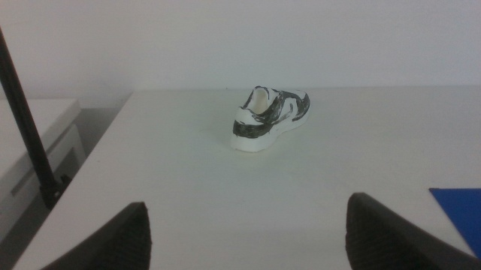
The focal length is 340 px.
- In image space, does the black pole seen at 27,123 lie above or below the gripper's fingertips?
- The black pole seen at 27,123 appears above the gripper's fingertips in the picture.
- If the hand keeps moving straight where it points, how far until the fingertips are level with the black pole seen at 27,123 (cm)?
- Approx. 29.2 cm.
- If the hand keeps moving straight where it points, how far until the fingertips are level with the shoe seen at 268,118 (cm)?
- Approx. 31.5 cm.
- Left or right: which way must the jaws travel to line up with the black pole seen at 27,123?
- For the black pole seen at 27,123, it's left.
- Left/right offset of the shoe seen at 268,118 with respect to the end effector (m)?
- That's 0.033 m to the right.
